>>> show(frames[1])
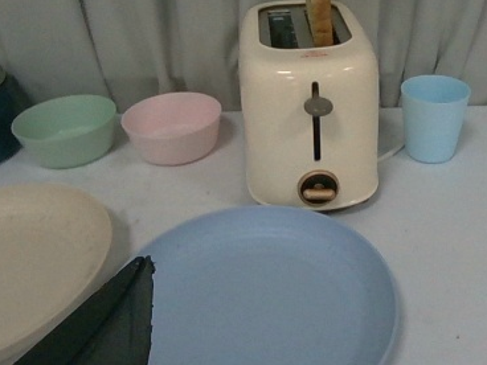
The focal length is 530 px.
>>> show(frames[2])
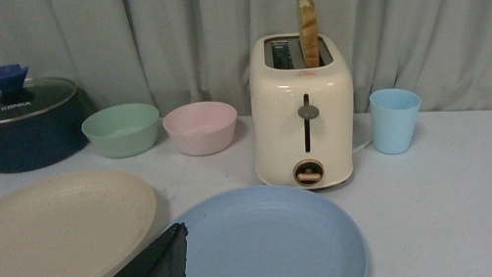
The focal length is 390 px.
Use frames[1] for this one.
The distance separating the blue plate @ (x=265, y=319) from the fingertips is 34.5 cm.
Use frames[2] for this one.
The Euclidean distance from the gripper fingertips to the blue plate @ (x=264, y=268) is 34.5 cm.
